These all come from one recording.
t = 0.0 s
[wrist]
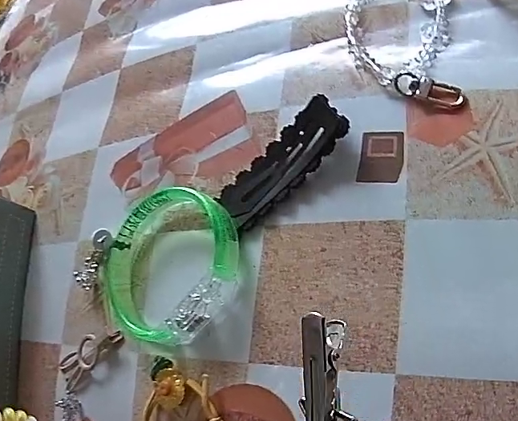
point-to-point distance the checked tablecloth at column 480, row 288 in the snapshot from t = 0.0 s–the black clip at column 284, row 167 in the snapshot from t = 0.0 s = 10.3 cm.
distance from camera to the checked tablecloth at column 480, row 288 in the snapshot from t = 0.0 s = 17.4 cm.
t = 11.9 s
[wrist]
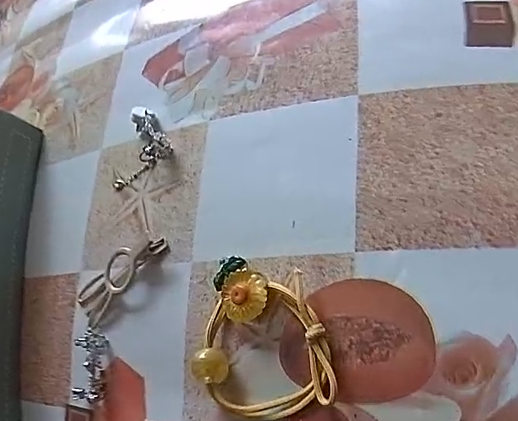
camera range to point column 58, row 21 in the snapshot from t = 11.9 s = 31.9 cm.
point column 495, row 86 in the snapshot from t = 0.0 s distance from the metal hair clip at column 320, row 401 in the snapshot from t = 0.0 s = 16.2 cm.
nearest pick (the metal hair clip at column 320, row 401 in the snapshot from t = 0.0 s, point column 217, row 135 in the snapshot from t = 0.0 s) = The metal hair clip at column 320, row 401 in the snapshot from t = 0.0 s.
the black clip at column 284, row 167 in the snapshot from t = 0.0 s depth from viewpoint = 22.8 cm.
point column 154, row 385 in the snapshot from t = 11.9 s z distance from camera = 18.4 cm.
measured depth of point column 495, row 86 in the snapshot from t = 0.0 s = 20.0 cm.
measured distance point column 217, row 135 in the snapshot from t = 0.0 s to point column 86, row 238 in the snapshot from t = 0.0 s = 10.3 cm.
